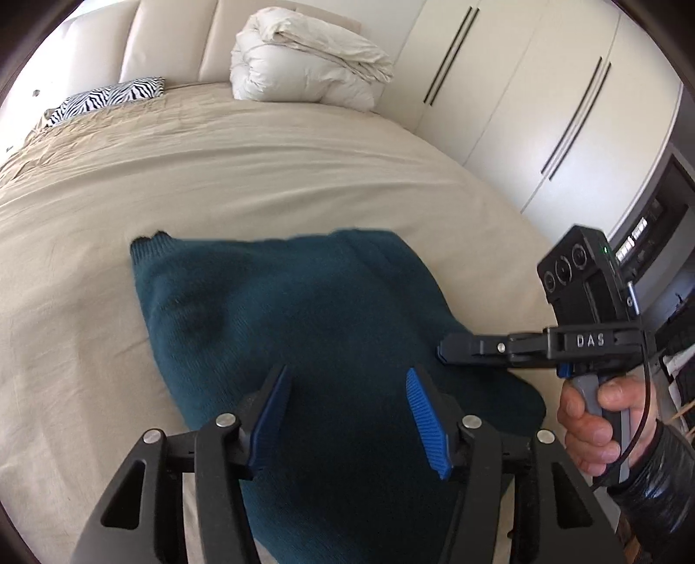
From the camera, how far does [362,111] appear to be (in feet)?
3.24

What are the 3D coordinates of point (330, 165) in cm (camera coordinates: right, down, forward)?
(-3.2, -22.2, 40.9)

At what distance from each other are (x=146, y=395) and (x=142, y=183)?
11.03 inches

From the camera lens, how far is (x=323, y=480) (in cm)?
10.0

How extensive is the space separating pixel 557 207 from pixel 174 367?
1.71m

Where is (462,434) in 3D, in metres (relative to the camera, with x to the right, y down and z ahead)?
(0.035, 0.042, 0.069)

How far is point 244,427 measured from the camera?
2.81 inches

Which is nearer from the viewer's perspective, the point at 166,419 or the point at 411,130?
the point at 166,419

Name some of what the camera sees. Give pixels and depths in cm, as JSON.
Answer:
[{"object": "bed", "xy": [261, 165], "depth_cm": 34.3}]

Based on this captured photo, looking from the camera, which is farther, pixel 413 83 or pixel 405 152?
pixel 413 83

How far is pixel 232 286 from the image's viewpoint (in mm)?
150

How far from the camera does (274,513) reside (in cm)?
8.5

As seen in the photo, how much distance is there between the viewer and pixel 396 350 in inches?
6.20

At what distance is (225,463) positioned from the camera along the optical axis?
0.181 ft

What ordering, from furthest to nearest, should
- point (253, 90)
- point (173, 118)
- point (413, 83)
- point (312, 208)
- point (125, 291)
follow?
point (413, 83) > point (253, 90) > point (173, 118) > point (312, 208) > point (125, 291)

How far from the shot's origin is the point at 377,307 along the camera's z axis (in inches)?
6.88

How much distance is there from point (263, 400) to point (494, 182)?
176.6 cm

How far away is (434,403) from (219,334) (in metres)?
0.11
